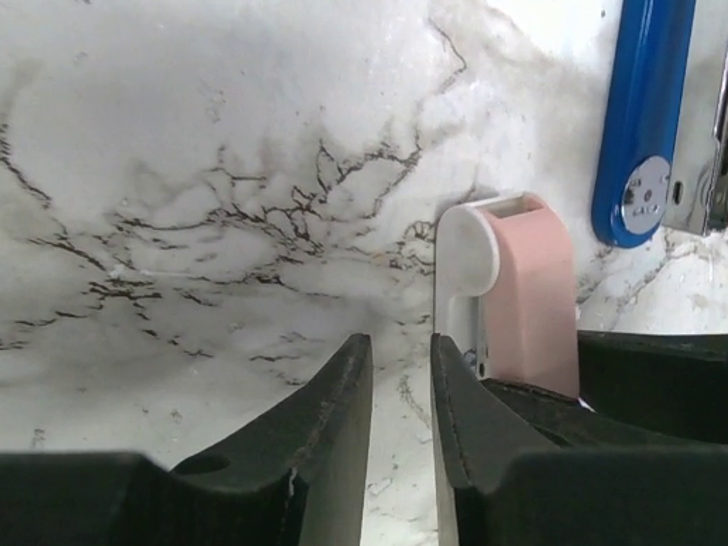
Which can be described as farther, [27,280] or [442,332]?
[442,332]

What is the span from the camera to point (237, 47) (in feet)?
0.448

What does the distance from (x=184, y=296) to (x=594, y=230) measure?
0.143 metres

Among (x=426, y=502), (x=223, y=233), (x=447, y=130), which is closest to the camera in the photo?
(x=223, y=233)

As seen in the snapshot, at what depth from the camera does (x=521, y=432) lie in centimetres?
8.4

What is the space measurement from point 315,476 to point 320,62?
0.107 meters

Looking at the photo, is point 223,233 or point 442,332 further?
point 442,332

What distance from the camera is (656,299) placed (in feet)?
0.824

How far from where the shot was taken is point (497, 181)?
18.5 cm

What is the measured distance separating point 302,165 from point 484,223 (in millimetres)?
49

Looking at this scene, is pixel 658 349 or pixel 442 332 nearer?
pixel 658 349

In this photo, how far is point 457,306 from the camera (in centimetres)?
17.8

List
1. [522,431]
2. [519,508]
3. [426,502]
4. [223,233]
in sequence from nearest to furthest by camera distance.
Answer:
[519,508], [522,431], [223,233], [426,502]

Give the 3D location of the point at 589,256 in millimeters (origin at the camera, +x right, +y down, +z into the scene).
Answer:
(83, -6, 219)

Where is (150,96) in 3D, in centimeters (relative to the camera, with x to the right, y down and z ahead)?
(-4.4, -3.7, 13.2)

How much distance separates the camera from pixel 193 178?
0.142 m

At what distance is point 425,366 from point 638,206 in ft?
0.312

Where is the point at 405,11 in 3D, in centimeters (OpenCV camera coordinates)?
(1.1, -6.5, 15.2)

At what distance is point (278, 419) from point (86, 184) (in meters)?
0.071

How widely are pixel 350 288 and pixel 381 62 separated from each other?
0.061 meters

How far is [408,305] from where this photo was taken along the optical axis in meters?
0.184

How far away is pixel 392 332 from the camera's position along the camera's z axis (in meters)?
0.185

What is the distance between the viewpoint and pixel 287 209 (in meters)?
0.155
